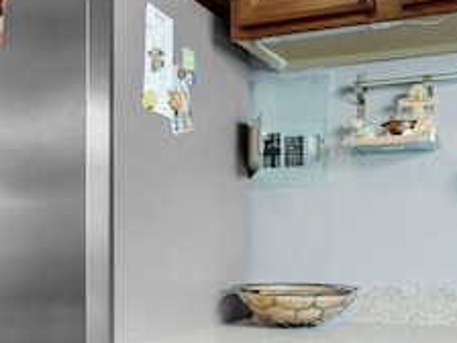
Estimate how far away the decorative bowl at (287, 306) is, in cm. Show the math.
Opposite edges: (233, 293), (356, 293)
Actual size ≈ 28.7 cm
Size in pixels = 356 - 233 = 123 px
Focal length ≈ 630 px
Depth = focal length · actual size / size in pixels = 630 · 28.7 / 123 = 147.0 cm
